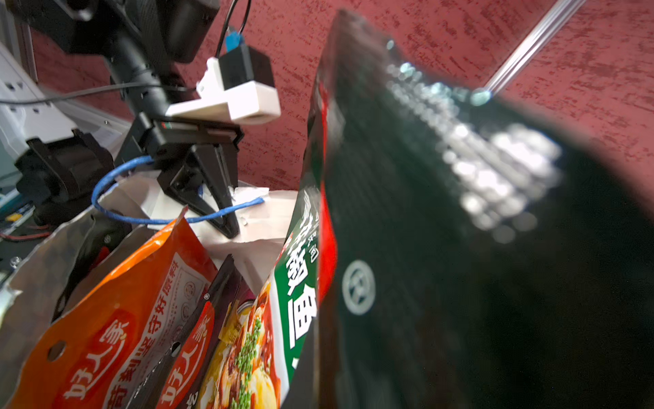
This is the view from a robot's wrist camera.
**how far away is the spot at [236, 220] from the camera in this shot
I need it in mm. A rough figure will do.**
~211 millimeters

**What's nearer the camera in this picture, the spot at [180, 310] or the spot at [78, 71]?**
the spot at [180, 310]

**From the spot at [180, 310], how far is the spot at [141, 133]? I need it in mm. A rough figure will do.**
~141 millimeters

